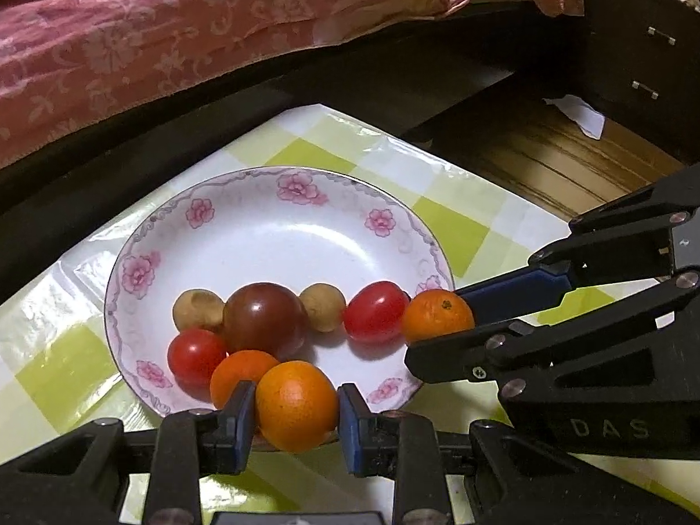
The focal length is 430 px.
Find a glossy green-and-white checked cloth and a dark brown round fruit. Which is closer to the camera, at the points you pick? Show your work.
Glossy green-and-white checked cloth: at (33, 371), depth ≈ 21.4 cm
Dark brown round fruit: at (263, 317), depth ≈ 19.3 cm
Compare the depths: 19.3 < 21.4
Closer to the camera: dark brown round fruit
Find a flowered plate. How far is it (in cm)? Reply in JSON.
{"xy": [292, 227], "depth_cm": 27.3}
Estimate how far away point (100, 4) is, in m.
0.220
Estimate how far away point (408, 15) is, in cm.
41.9
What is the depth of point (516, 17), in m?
0.639
